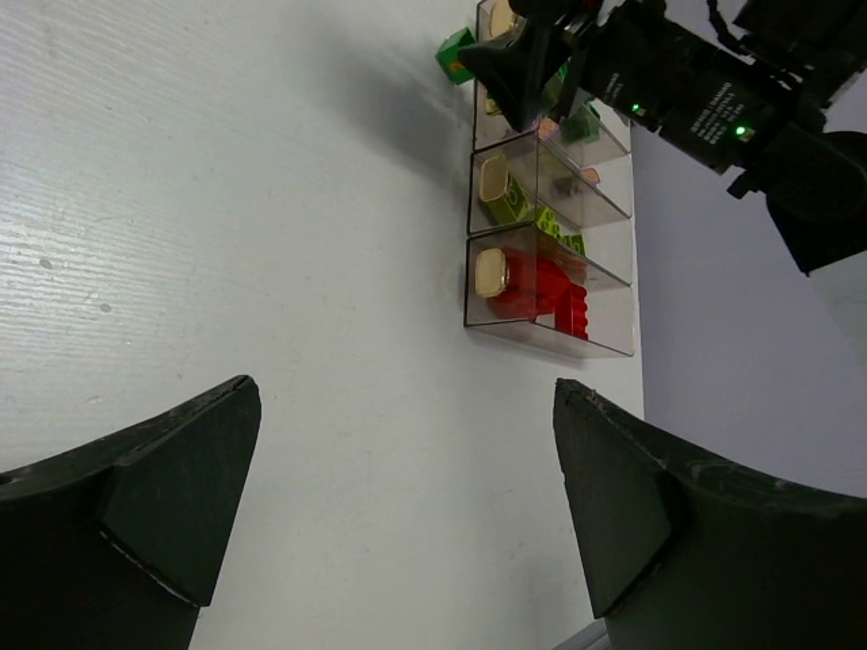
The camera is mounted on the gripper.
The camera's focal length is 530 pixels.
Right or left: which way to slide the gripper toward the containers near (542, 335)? right
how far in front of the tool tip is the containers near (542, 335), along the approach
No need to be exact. 0.21 meters
